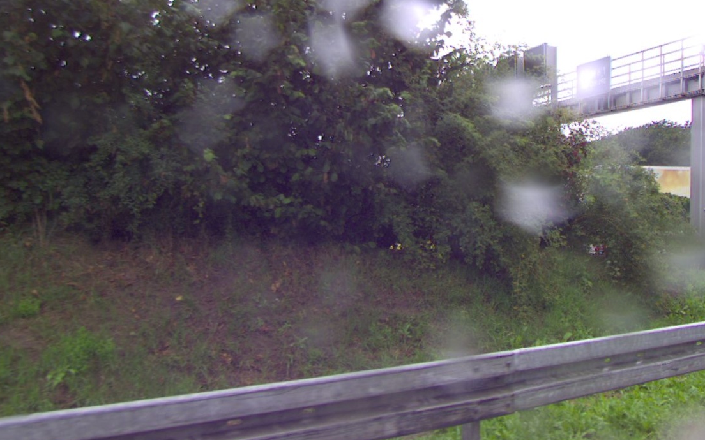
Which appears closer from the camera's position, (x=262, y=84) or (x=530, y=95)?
(x=262, y=84)

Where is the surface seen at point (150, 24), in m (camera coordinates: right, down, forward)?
(-1.80, -1.68, 5.56)

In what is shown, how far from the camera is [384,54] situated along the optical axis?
749 centimetres

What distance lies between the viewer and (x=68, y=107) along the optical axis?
7.15 meters

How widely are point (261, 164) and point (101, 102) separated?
1.77 metres

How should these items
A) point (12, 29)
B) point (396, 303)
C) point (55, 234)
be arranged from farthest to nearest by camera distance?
point (396, 303) > point (55, 234) > point (12, 29)

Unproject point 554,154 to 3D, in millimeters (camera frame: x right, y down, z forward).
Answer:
(2726, -850, 8440)

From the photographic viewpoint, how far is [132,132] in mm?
6115

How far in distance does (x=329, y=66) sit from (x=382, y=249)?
2.30m

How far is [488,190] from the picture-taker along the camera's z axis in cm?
759

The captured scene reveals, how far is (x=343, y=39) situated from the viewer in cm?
594

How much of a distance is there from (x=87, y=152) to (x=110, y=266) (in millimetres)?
1165

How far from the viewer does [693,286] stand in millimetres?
9258

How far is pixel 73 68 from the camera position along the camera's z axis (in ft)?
19.5

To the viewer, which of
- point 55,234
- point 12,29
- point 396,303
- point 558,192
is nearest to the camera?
point 12,29

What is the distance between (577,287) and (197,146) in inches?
201

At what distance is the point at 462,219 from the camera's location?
774 centimetres

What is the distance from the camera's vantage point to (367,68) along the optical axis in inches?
298

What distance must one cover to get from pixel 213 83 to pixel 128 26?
1936 mm

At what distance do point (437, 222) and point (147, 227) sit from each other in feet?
11.1

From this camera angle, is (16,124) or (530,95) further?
(530,95)

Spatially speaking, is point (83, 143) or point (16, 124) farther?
point (83, 143)

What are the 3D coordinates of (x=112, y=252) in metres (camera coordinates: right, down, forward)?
(-2.42, 0.31, 6.36)
